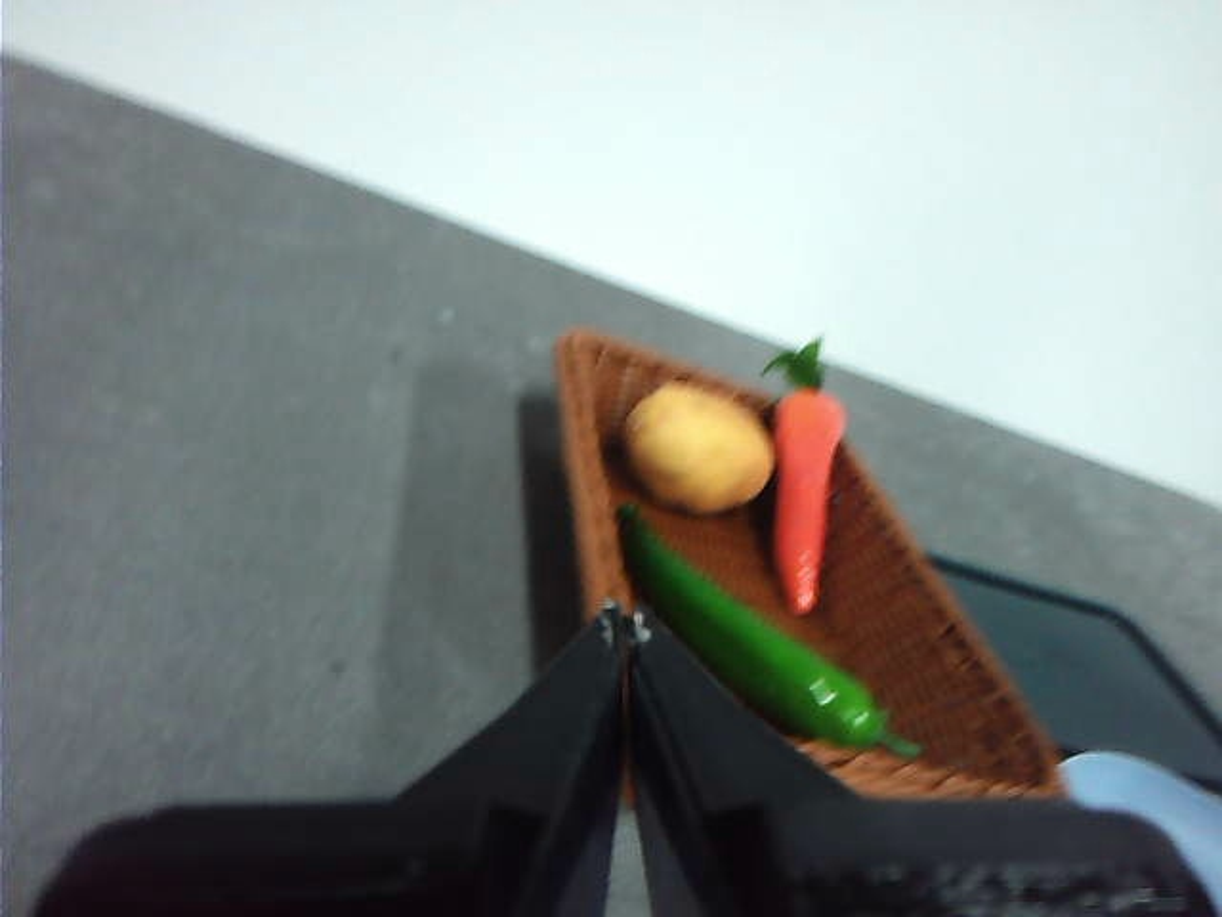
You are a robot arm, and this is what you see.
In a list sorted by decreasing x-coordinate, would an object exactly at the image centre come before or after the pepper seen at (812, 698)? after
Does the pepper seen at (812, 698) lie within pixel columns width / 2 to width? yes
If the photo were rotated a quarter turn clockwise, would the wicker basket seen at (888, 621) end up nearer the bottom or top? bottom
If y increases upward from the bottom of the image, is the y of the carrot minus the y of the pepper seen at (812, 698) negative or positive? positive
